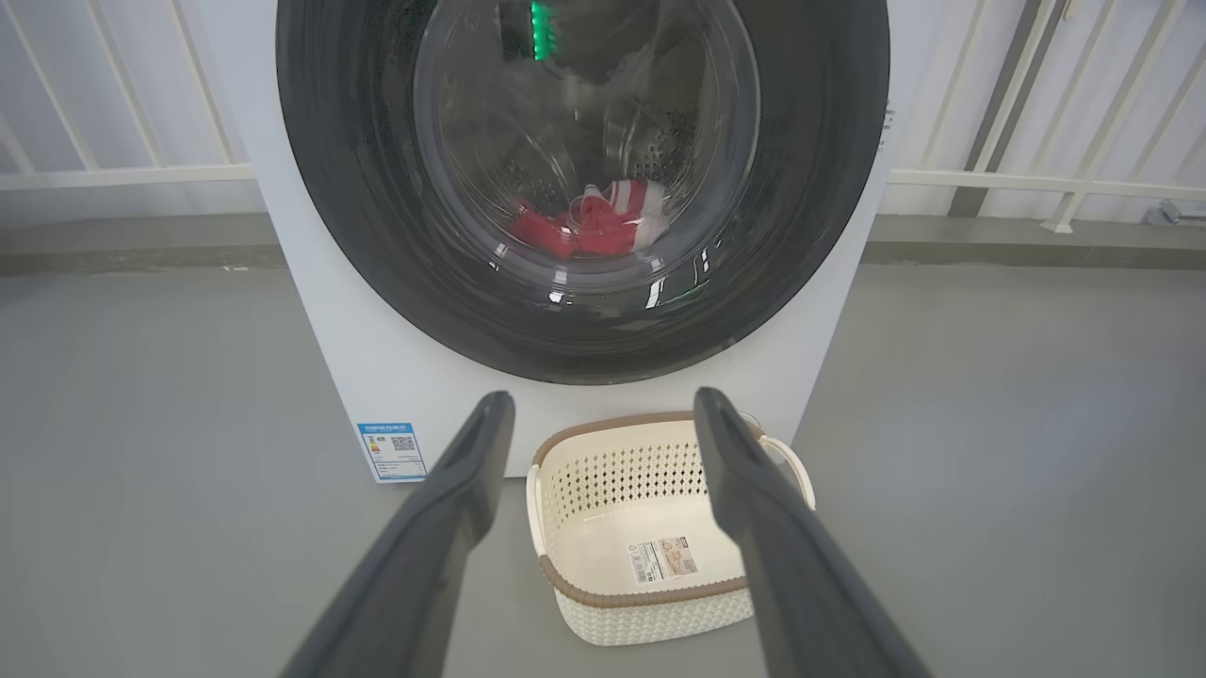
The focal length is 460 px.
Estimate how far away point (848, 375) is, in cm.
85.7
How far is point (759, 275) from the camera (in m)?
0.429
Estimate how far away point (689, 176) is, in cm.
49.0
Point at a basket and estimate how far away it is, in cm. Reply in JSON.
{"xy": [638, 556], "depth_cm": 56.5}
